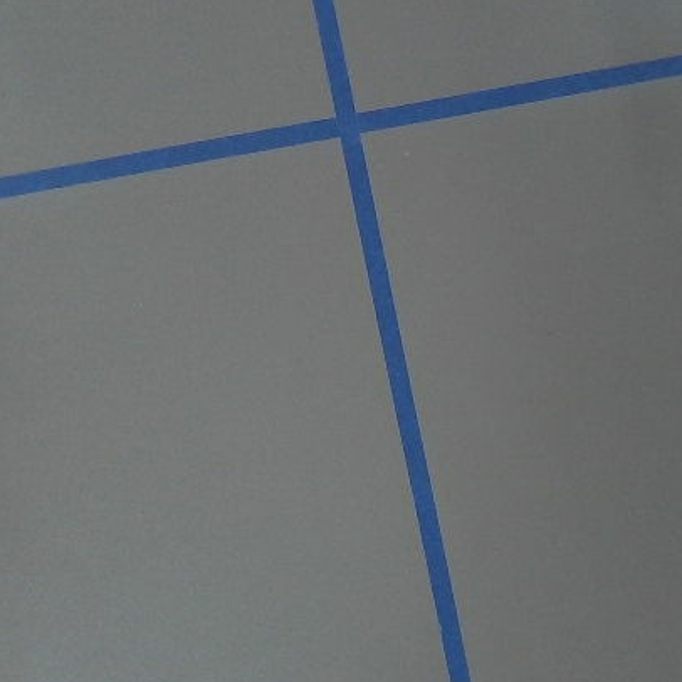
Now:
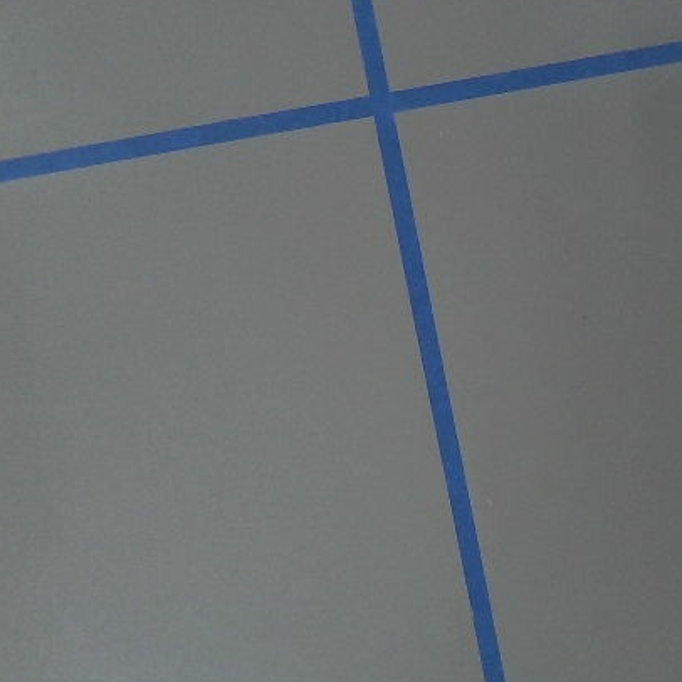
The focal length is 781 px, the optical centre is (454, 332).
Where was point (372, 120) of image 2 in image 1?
[338, 141]
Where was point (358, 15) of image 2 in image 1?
[324, 39]
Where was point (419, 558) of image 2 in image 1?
[387, 573]
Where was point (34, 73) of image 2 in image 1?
[3, 96]
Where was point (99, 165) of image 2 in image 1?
[68, 187]
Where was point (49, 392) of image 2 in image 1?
[18, 411]
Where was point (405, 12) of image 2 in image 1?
[370, 36]
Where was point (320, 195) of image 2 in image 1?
[287, 215]
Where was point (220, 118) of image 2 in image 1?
[188, 140]
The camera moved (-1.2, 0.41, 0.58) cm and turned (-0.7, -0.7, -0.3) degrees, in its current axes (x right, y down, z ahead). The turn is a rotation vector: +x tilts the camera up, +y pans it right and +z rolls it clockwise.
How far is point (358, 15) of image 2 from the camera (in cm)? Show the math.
Same point in image 1: (324, 39)
Lens distortion: small
Without the rotation = (324, 39) rotated by (0.7, 0.7, 0.3) degrees = (335, 28)
Parallax in x = 335 - 358 = -23 px
Pixels from centre = 335 - 454 = -119 px
Depth = (focal length × move right - pixels from centre × move ahead) / parallax = (781 × (-1.2) - (-119) × 0.58) / (-23) = (-937.2 - (-69.02)) / (-23) = -868.18 / (-23) = 37.7 cm
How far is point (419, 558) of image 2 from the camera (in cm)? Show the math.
Same point in image 1: (387, 573)
Lens distortion: small
Without the rotation = (387, 573) rotated by (0.7, 0.7, 0.3) degrees = (396, 562)
Parallax in x = 396 - 419 = -23 px
Pixels from centre = 396 - 454 = -58 px
Depth = (focal length × move right - pixels from centre × move ahead) / parallax = (781 × (-1.2) - (-58) × 0.58) / (-23) = (-937.2 - (-33.64)) / (-23) = -903.56 / (-23) = 39.3 cm
